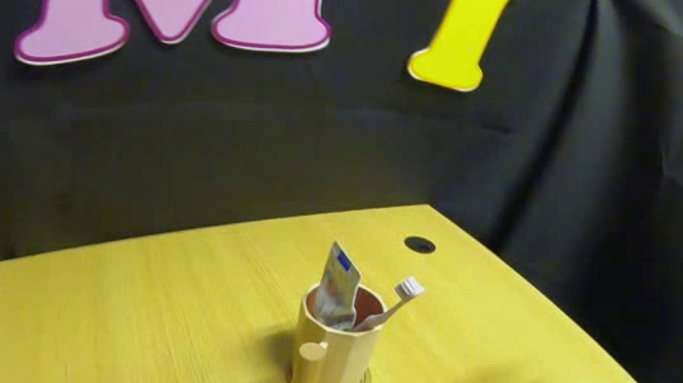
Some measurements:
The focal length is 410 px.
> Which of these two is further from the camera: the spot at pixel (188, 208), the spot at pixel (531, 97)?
The spot at pixel (531, 97)
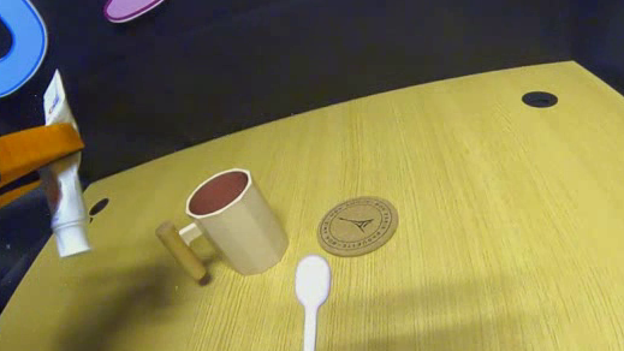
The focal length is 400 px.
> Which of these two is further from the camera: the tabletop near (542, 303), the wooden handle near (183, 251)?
The wooden handle
